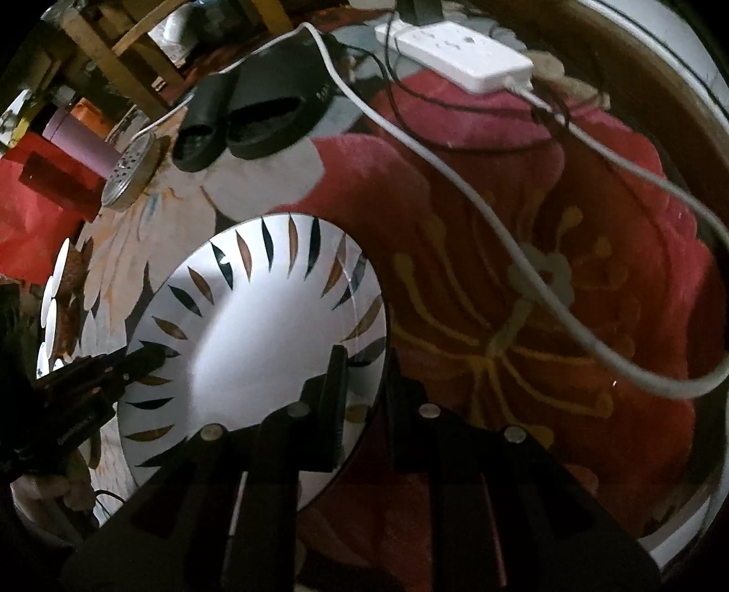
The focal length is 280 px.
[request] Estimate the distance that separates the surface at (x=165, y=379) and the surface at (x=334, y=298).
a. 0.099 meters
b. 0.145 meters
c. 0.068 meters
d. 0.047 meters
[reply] b. 0.145 meters
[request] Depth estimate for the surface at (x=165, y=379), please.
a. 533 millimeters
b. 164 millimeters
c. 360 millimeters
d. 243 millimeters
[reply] b. 164 millimeters
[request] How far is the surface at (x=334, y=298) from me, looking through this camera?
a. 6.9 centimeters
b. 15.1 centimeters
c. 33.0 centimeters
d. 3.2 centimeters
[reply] b. 15.1 centimeters
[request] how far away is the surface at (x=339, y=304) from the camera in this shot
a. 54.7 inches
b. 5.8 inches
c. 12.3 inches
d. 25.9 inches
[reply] b. 5.8 inches
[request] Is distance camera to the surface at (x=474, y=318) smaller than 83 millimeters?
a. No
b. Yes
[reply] a. No
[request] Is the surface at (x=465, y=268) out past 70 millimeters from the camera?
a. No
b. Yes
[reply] b. Yes
